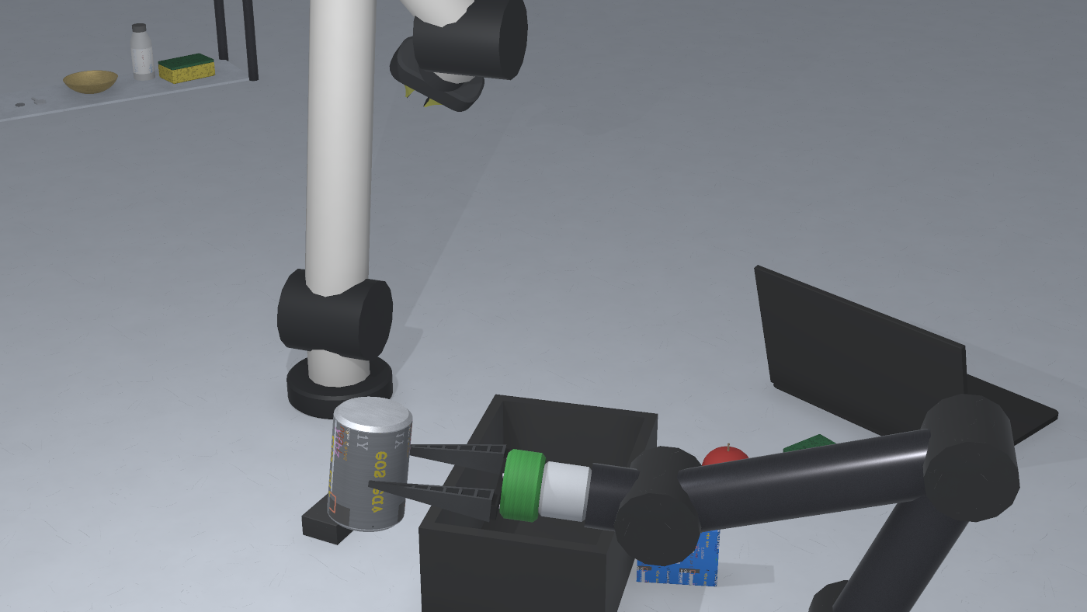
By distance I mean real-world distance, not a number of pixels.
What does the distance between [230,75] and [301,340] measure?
1577 mm

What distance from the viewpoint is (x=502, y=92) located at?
3.365 meters

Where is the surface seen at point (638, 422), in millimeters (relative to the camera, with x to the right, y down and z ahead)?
(112, 137, 1821)

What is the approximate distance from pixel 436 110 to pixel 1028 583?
6.095 feet

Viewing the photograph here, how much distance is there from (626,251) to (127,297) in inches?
31.83

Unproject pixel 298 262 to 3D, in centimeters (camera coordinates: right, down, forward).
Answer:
(-40.2, -7.1, 252.5)

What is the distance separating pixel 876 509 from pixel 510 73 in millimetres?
718

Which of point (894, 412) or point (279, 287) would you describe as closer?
point (894, 412)

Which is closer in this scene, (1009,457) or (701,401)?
(1009,457)

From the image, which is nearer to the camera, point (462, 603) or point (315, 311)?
point (462, 603)

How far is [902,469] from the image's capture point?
52.49 inches

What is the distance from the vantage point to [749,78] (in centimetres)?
346.8

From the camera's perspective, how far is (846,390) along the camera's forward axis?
2.018 m

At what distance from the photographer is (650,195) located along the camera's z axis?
2805mm

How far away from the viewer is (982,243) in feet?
8.544

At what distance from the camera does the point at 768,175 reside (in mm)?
2898

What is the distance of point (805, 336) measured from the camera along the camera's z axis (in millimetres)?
2021
